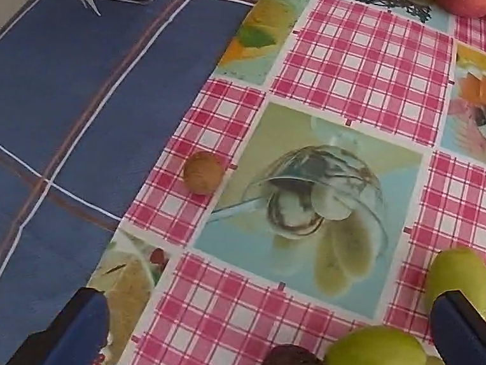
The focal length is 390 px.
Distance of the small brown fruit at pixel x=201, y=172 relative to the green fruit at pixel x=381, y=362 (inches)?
5.6 inches.
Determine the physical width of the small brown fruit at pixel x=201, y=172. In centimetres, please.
2.4 centimetres.
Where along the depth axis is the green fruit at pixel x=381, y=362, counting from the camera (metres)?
0.161 metres.
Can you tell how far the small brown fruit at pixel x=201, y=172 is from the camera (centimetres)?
22.6 centimetres.
